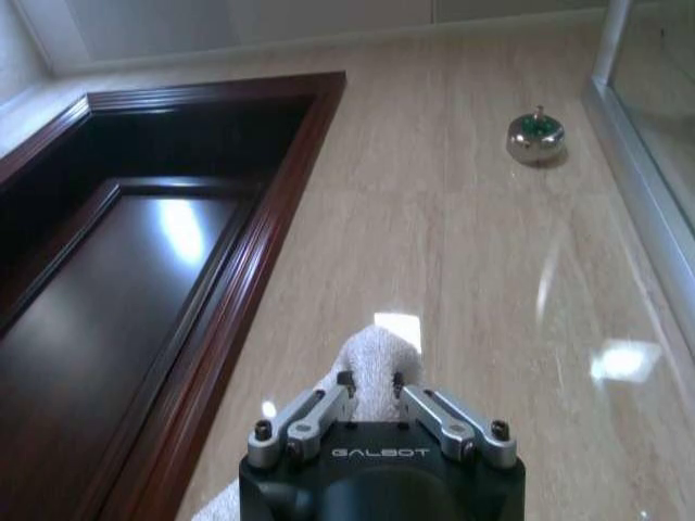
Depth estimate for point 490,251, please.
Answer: Depth: 0.453 meters.
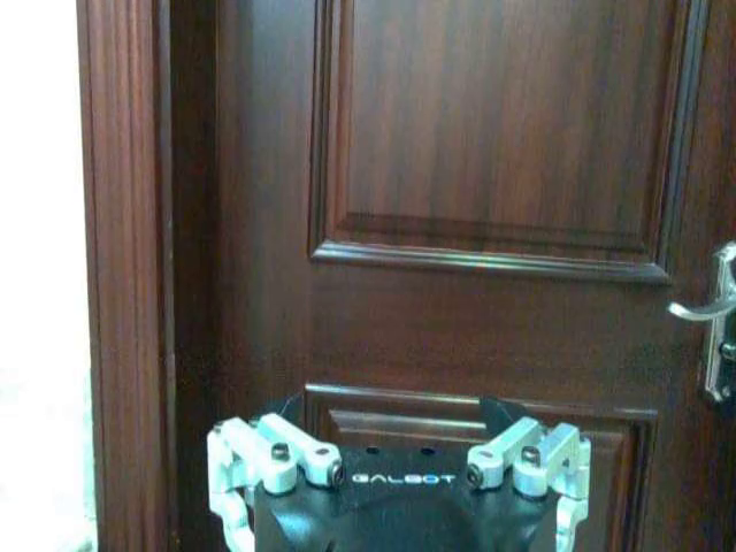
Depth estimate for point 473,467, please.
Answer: Depth: 0.129 meters.
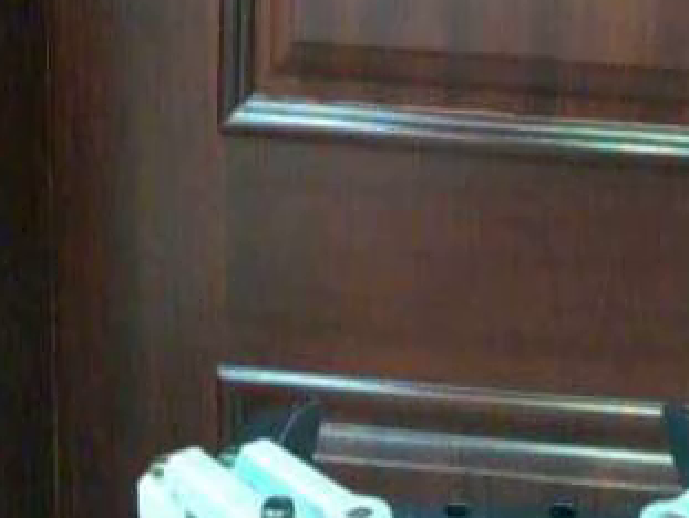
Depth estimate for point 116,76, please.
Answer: Depth: 0.450 meters.
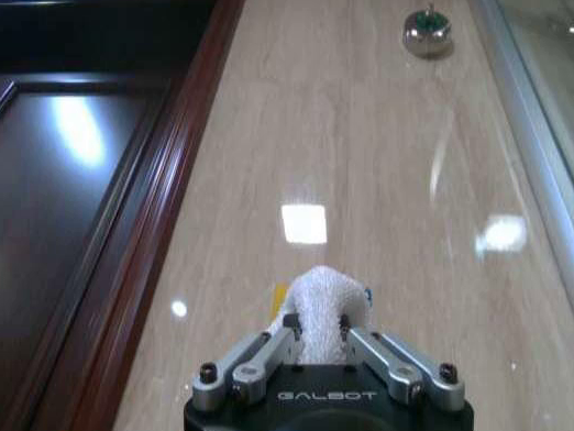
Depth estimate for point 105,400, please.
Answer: Depth: 0.351 meters.
